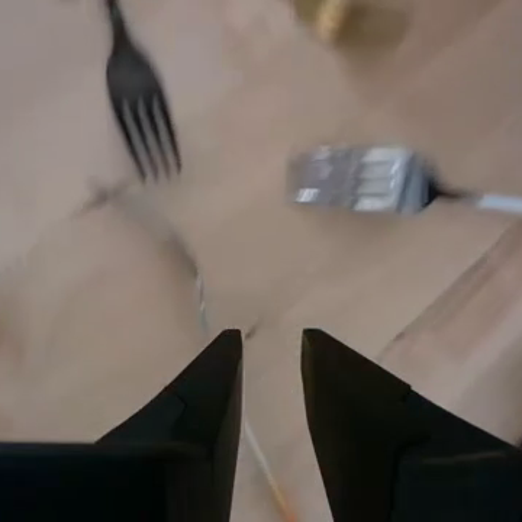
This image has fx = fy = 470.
[request] If a tracker's offset is estimated x minus true x (rightward positive), and it put the estimate on the orange-handled fork at pixel (367, 177) when the truth was the thin orange-handled utensil at pixel (199, 296), is the offset positive or negative?
[reply] Positive
[request] Looking at this photo, which side of the orange-handled fork at pixel (367, 177) holds the dark fork at pixel (138, 100), left or right?
[reply] Left
[request] If this photo were flipped left to right, which half would the dark fork at pixel (138, 100) appear in, right or left?
[reply] Right
[request] If the image is covered over from the bottom upward, is the dark fork at pixel (138, 100) hidden before the thin orange-handled utensil at pixel (199, 296)?
[reply] No
